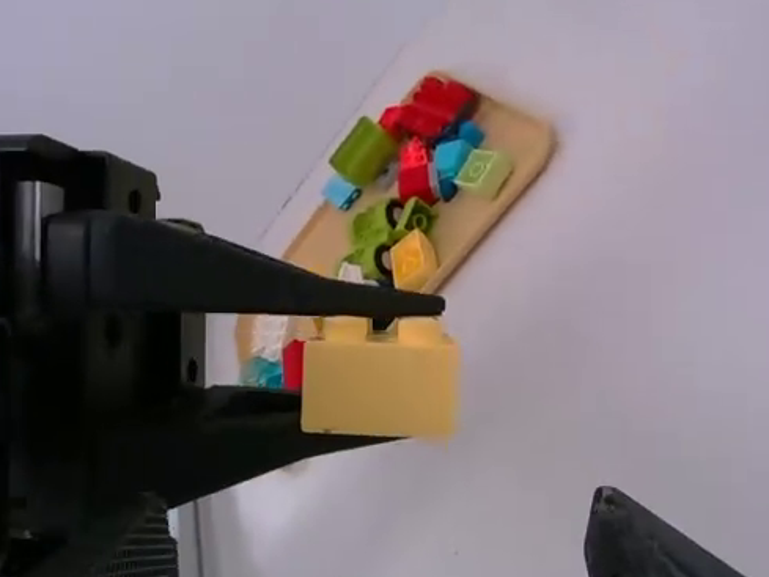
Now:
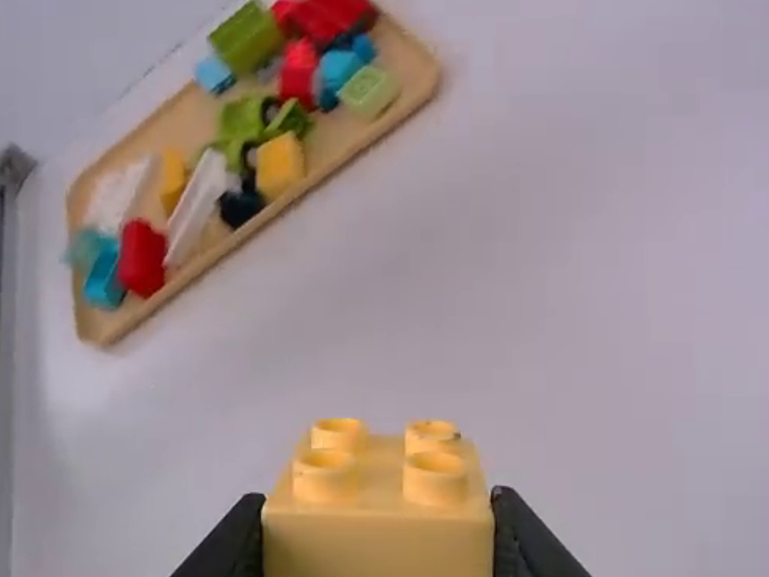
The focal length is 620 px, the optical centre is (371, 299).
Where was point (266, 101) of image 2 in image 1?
[390, 204]
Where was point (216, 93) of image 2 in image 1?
[345, 208]
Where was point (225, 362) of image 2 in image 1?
[396, 464]
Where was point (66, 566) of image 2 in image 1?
out of view
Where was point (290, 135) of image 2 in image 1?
[417, 232]
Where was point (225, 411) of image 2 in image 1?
[403, 514]
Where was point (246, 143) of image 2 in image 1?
[378, 248]
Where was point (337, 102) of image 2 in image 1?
[456, 190]
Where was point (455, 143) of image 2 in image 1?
[581, 201]
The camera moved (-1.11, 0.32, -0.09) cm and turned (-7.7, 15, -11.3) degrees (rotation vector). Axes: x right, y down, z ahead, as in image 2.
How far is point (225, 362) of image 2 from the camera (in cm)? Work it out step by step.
In image 1: (396, 464)
Lens distortion: small
Without the rotation = (396, 464) rotated by (7.7, -15, 11.3) degrees = (209, 367)
Parallax in x = 209 - 225 = -16 px
Pixels from centre = 209 - 371 = -162 px
Depth = (focal length * move right - pixels from centre * move ahead) / parallax = (620 * (-1.11) - (-162) * (-0.09)) / (-16) = (-688.2 - 14.58) / (-16) = -702.78 / (-16) = 43.9 cm
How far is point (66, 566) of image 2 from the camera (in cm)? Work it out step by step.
In image 1: out of view, so can't triangulate
Depth by eye: about 41.5 cm
